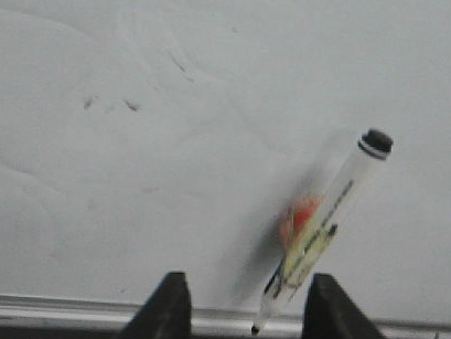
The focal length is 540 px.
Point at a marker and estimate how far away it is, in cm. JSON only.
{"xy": [373, 150], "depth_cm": 25.0}
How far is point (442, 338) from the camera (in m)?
0.388
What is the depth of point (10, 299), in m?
0.278
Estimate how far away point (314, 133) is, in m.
0.265
